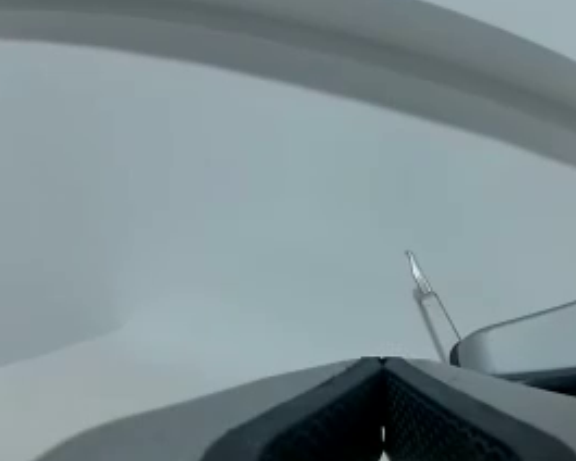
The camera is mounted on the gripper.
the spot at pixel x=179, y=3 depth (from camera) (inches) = 26.9
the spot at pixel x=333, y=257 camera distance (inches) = 23.9
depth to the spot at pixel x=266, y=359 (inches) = 23.6
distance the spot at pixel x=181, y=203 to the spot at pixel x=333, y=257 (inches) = 12.0
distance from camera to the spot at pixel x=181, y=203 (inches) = 25.1
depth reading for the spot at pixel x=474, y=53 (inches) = 21.8
